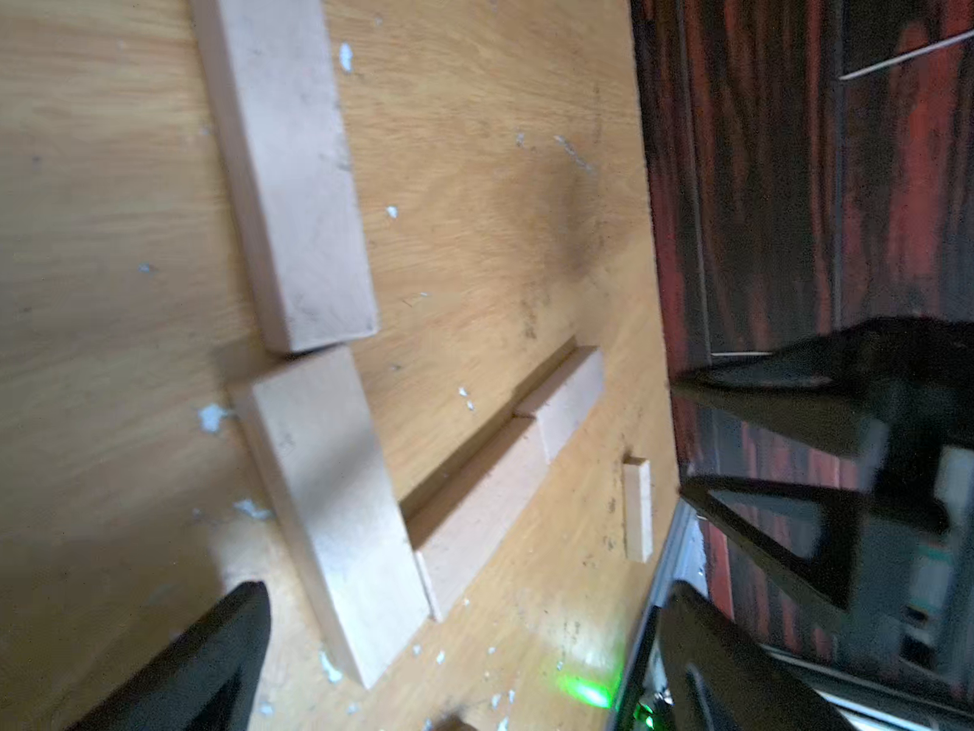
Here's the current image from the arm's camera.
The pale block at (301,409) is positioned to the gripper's left.
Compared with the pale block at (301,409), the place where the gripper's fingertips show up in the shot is lower.
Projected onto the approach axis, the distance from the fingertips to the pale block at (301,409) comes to 2.6 centimeters.
